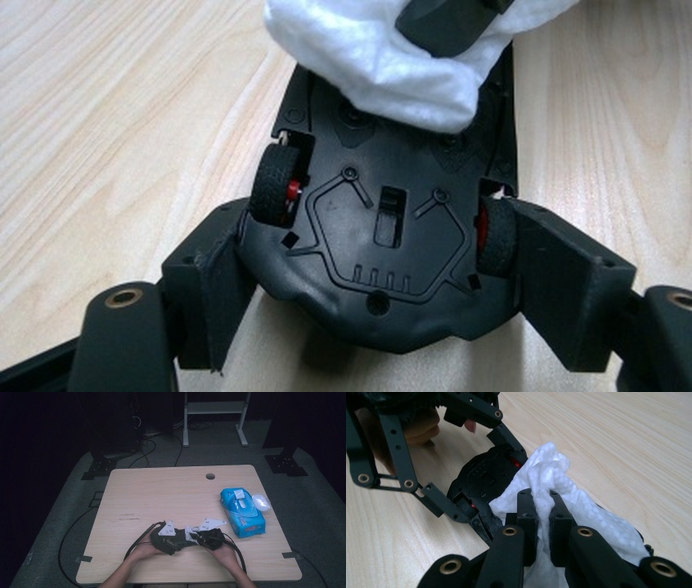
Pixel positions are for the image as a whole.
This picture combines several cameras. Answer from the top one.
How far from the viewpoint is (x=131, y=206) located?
0.419 ft

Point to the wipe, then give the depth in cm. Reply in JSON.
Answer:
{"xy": [384, 58], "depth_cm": 8.2}

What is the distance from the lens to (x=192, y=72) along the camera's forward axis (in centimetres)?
16.2

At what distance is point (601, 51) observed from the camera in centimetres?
15.3

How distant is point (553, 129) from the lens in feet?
0.437

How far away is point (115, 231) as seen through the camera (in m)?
0.123

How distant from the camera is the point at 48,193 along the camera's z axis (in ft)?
0.437

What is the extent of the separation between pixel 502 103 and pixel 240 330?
97 mm

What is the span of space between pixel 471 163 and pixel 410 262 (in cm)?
3.0

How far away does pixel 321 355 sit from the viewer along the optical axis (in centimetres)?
9.9

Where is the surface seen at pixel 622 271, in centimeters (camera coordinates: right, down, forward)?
(4.6, 1.3, 5.9)

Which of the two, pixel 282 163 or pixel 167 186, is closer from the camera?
pixel 282 163

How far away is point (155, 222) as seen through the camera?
0.406ft

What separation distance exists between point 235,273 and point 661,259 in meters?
0.123

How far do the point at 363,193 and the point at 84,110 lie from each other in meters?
0.145

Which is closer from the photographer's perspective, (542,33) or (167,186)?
(167,186)

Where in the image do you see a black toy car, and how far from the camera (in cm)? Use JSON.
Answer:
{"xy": [384, 237], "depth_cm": 7.8}

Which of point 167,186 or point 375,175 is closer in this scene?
point 375,175

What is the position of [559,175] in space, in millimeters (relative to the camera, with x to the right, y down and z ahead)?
(74, -7, 123)
